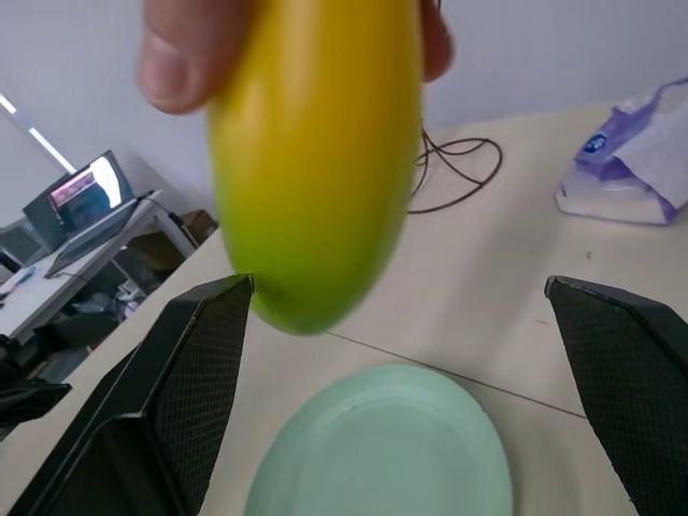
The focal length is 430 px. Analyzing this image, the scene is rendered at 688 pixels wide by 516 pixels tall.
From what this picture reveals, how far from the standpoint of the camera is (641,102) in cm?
37.0

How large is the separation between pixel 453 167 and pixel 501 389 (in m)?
0.338

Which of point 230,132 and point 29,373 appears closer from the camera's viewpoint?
point 230,132

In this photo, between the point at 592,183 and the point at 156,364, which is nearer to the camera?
the point at 156,364

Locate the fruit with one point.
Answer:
(316, 160)

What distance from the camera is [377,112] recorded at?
2.94 inches

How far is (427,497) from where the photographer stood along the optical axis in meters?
0.272

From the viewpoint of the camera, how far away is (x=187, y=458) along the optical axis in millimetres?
65

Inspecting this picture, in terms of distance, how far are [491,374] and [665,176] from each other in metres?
0.209

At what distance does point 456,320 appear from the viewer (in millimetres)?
368

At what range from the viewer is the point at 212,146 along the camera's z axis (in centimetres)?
9.0

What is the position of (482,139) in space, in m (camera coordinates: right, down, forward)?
(0.191, -0.158, 0.567)

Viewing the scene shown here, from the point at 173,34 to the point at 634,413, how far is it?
103mm

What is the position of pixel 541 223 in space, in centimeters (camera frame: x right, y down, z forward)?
(19.2, -3.2, 40.1)

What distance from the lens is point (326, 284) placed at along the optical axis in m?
0.091

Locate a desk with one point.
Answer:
(99,249)

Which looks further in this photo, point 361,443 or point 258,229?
point 361,443

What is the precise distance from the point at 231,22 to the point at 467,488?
0.281 meters

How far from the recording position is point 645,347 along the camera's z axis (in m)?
0.068
